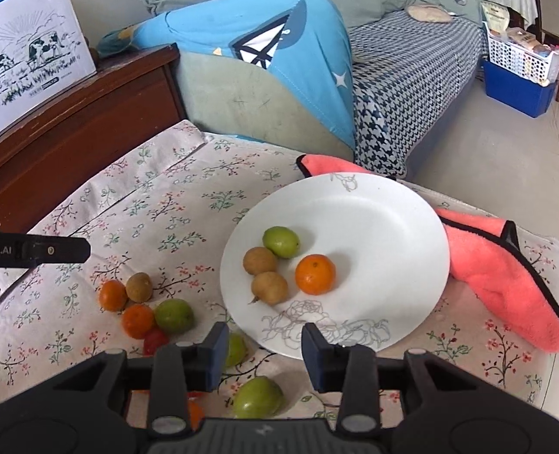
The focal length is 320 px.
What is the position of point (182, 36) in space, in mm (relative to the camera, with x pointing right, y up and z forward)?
(-153, 315, 446)

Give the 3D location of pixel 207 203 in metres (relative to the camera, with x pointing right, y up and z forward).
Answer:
(-0.089, 0.030, 0.396)

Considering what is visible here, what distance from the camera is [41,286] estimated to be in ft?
1.084

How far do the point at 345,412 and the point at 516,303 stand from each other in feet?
0.724

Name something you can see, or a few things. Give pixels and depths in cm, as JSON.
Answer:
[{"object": "orange", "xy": [314, 273], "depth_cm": 24.7}, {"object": "green fruit", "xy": [282, 242], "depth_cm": 28.2}, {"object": "pink towel", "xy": [502, 275], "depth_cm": 21.4}, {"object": "white plate", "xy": [376, 223], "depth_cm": 29.9}]

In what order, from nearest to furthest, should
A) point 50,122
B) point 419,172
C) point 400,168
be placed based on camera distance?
point 50,122 → point 400,168 → point 419,172

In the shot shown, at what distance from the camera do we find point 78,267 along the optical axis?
340 mm

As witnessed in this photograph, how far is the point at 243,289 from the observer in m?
0.276

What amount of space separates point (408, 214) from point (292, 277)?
12.4 cm

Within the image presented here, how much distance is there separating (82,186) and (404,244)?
17.33 inches

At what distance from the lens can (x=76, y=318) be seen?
0.285 metres

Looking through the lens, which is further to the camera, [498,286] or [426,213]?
[426,213]

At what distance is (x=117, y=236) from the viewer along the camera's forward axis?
0.371 meters

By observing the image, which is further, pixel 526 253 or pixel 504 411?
pixel 526 253

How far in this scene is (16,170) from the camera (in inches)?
13.30

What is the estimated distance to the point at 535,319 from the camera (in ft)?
0.605

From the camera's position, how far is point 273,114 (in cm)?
45.7

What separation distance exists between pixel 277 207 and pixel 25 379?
1.096 ft
